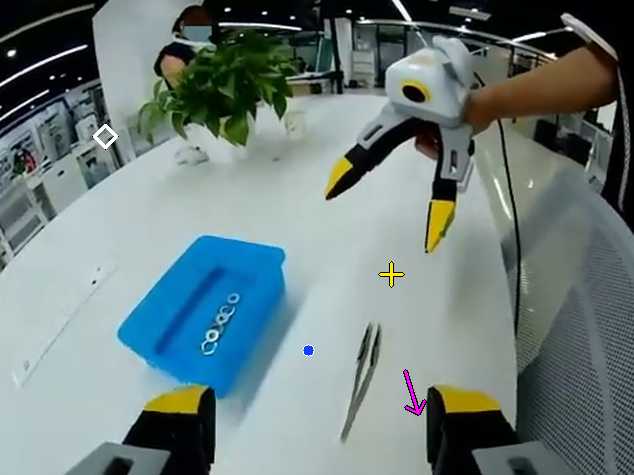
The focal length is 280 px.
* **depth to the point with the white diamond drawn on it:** 2.084 m.
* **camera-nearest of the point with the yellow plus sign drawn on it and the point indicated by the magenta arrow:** The point indicated by the magenta arrow.
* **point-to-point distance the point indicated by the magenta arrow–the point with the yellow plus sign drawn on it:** 0.173 m.
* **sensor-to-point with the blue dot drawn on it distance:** 0.250 m.
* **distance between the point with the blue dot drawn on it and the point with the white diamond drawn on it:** 3.081 m.
